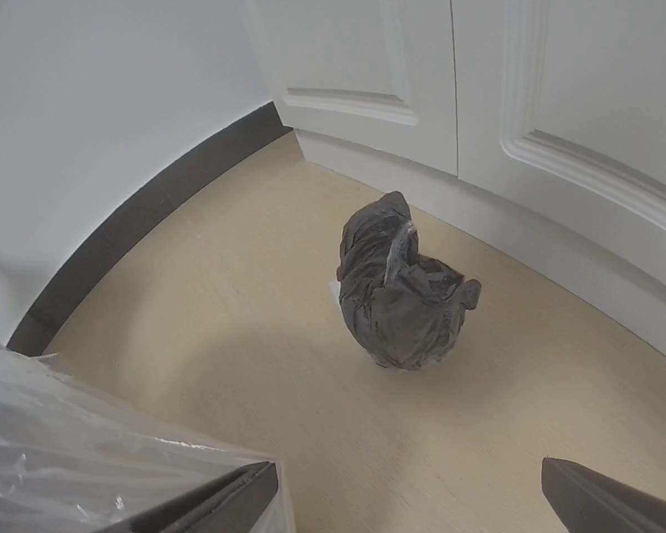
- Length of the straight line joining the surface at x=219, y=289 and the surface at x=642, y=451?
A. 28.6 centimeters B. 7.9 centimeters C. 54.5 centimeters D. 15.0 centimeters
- C
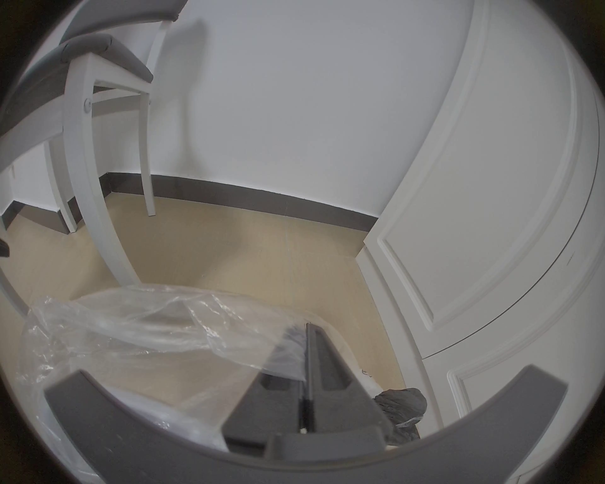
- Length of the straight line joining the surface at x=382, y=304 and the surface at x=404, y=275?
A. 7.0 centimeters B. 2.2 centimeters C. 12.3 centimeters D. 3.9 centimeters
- C
